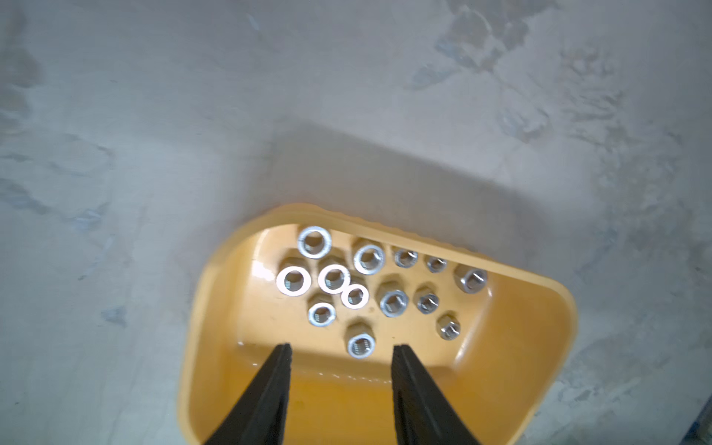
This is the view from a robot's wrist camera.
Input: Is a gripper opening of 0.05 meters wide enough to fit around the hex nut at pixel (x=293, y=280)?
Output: yep
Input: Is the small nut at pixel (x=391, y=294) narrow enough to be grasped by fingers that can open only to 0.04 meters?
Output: yep
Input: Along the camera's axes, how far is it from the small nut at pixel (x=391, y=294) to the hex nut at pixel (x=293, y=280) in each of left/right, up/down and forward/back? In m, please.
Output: left by 0.076; up by 0.012; back by 0.007
